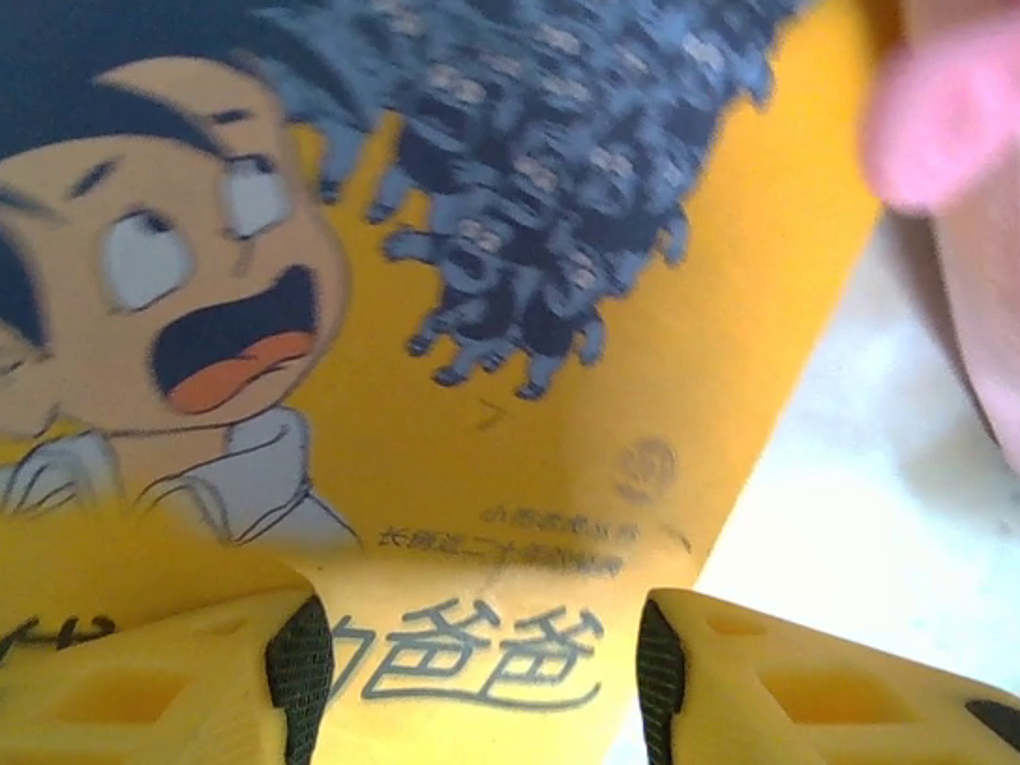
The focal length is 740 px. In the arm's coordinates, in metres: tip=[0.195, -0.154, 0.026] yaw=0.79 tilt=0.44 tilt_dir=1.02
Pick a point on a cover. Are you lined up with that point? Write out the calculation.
Cover: at (503, 424)
Spot straight below the gripper: (455, 591)
Error right in the picture ≈ 0.007 m
Error up in the picture ≈ 0.023 m
Picture right, in the arm's axes = (cos(yaw), sin(yaw)) = (cos(0.79), sin(0.79)) = (0.704, 0.710)
Picture up, in the arm's axes = (-sin(yaw), cos(yaw)) = (-0.710, 0.704)
Move = error right × picture right + error up × picture up = 0.007 × (0.704, 0.710) + 0.023 × (-0.710, 0.704) = (-0.011, 0.021) m
Goal = tip + move = (0.195, -0.154) + (-0.011, 0.021) = (0.184, -0.133) m
Distance to move = √((-0.011)² + 0.021²) = 0.024 m
Lined up (within 0.02 m)? 0.024 ≥ 0.02, so no
